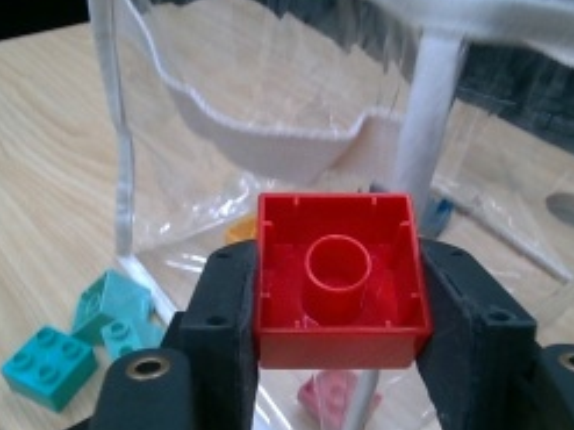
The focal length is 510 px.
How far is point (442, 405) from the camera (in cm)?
8.4
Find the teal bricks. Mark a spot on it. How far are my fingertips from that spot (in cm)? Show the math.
Where the fingertips would meet: pixel (334, 273), depth ≈ 11.2 cm
Teal bricks: pixel (75, 342), depth ≈ 25.8 cm
Ahead = object depth − fingertip depth = 25.8 − 11.2 = 14.6 cm
Right of the fingertips ≈ -12.1 cm
Down from the fingertips ≈ 4.4 cm
Total distance = √(ahead² + right² + down²) = √(14.6² + (-12.1)² + 4.4²) = 19.5 cm
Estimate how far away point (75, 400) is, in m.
0.259
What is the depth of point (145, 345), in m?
0.261
